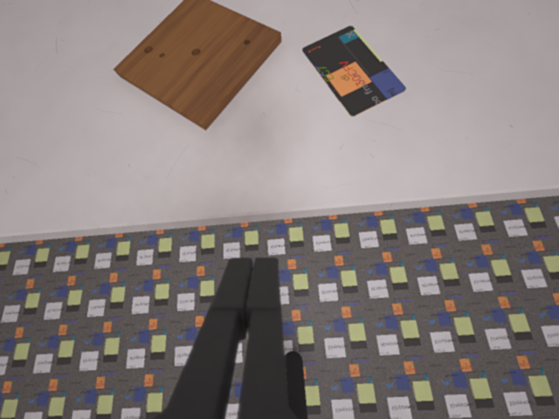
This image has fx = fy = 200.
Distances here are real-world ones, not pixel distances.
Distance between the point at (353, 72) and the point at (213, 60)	0.12 meters
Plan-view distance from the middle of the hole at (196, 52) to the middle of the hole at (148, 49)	0.05 meters
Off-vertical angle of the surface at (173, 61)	90 deg
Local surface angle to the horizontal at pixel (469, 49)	0 deg
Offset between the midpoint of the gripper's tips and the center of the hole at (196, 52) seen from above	0.20 meters
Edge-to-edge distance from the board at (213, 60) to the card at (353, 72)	0.02 meters
